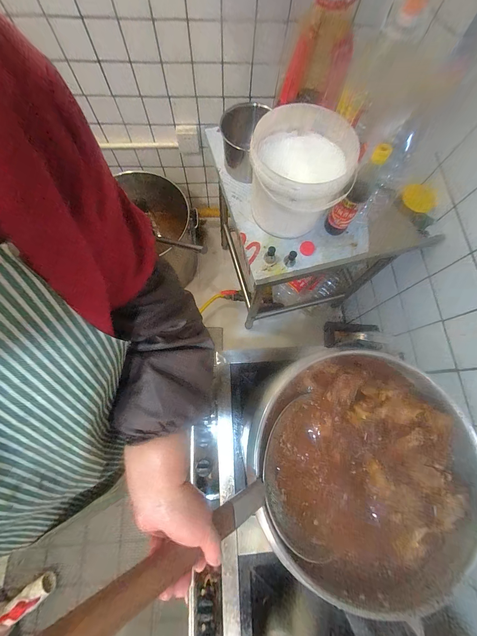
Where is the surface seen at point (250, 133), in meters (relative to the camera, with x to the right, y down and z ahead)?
(0.038, -0.596, 0.809)

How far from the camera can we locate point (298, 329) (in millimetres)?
1438

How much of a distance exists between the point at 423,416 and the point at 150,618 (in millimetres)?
1405

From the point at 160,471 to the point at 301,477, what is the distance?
35.9 cm

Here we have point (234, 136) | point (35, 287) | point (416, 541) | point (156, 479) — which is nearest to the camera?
point (35, 287)

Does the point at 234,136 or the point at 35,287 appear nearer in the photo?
the point at 35,287

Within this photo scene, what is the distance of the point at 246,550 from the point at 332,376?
0.700 metres

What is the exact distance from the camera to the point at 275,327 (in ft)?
4.787

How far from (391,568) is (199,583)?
85.9cm

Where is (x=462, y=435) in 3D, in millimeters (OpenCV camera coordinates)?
(447, 234, 500)

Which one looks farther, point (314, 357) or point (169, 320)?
point (314, 357)

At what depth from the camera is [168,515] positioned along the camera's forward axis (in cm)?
25.8

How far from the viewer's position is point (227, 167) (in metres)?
0.802

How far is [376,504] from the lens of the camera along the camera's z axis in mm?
501

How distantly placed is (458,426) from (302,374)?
0.319 m

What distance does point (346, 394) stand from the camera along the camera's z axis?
54.1cm

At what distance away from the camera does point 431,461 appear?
51.9 cm

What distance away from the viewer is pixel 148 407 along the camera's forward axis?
0.262m

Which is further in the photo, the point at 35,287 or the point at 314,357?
the point at 314,357

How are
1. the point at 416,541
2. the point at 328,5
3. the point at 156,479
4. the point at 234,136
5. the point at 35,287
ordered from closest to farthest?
the point at 35,287
the point at 156,479
the point at 416,541
the point at 328,5
the point at 234,136

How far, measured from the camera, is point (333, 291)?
131.2 cm

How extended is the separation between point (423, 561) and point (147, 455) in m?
0.578

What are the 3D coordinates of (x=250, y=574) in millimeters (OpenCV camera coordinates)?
(37, 810, 792)
